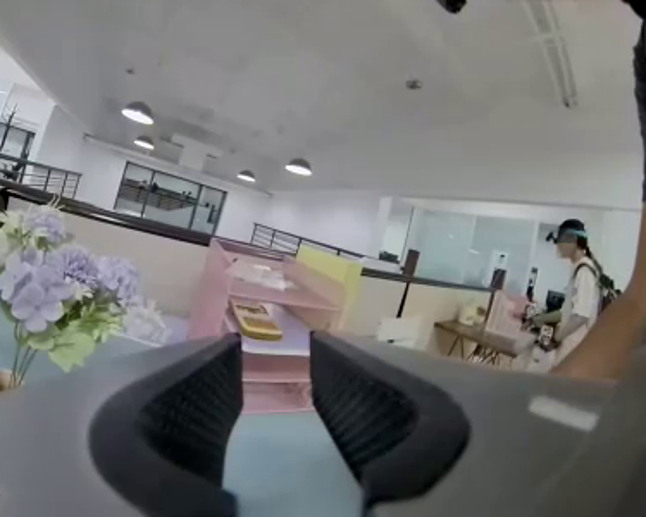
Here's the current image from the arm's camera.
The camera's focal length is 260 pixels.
**Tell me the distance between the camera and the spot at pixel <364, 40>. Measure in cm. Roughly is fine.**
253 cm

**Is it more than 440 cm from the camera to the spot at pixel <343, 18>? (Y/N)**
N

**Say the depth of the spot at pixel <118, 30>. Measure in cm. Roughly is fine.**
216 cm

**What's farther from the viewpoint: the spot at pixel <92, 152> or the spot at pixel <178, 278>?**
the spot at pixel <92, 152>

**What is the Euclidean distance between the spot at pixel <383, 42> and the spot at pixel <343, 18> in cm? Roughly is fine.**
59 cm

